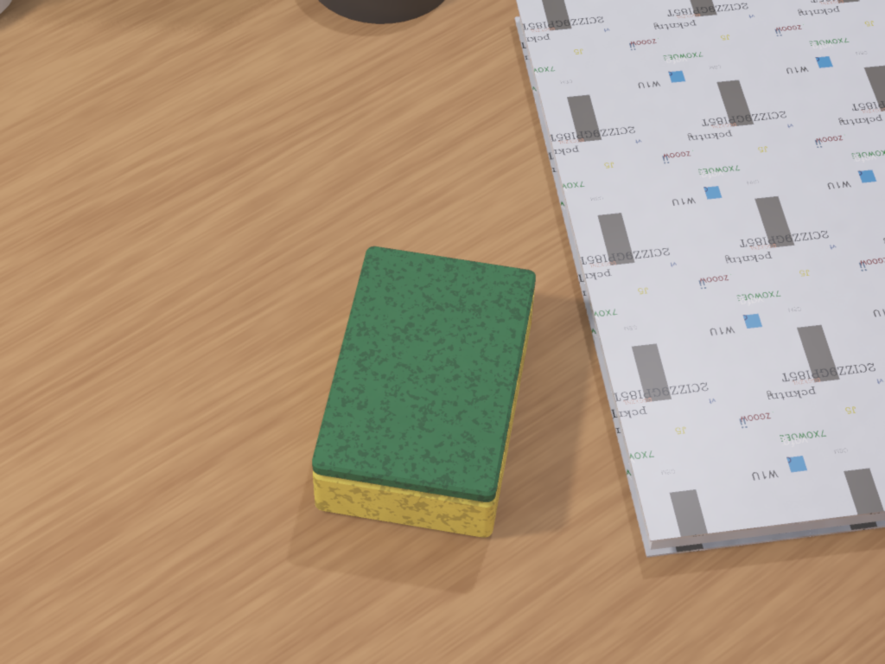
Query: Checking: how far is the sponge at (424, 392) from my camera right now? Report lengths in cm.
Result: The sponge at (424, 392) has a depth from the camera of 58 centimetres.
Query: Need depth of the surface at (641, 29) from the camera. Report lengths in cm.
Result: The distance between the lens and the surface at (641, 29) is 70 centimetres.
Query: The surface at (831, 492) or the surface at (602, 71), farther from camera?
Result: In terms of distance to the camera, between the surface at (831, 492) and the surface at (602, 71) the larger belongs to the surface at (602, 71).
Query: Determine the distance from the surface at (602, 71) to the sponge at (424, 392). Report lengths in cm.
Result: The straight-line distance between the surface at (602, 71) and the sponge at (424, 392) is 17 centimetres.
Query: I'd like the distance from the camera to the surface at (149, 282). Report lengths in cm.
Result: The camera sees the surface at (149, 282) at a depth of 64 centimetres.
